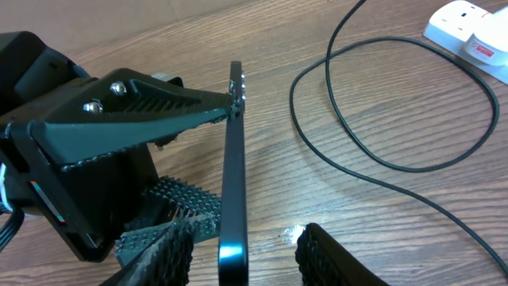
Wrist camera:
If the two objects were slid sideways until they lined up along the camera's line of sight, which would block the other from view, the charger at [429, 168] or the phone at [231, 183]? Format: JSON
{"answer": "the phone"}
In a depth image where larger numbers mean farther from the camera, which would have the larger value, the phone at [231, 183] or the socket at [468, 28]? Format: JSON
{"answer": "the socket"}
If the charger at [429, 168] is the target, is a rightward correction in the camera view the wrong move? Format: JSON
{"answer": "no"}
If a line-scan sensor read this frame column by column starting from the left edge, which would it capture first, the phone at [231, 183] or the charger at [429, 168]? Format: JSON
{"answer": "the phone"}
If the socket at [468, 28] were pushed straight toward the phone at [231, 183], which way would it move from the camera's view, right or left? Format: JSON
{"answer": "left"}
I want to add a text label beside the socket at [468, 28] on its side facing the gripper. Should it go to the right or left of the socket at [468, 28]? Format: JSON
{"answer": "left"}
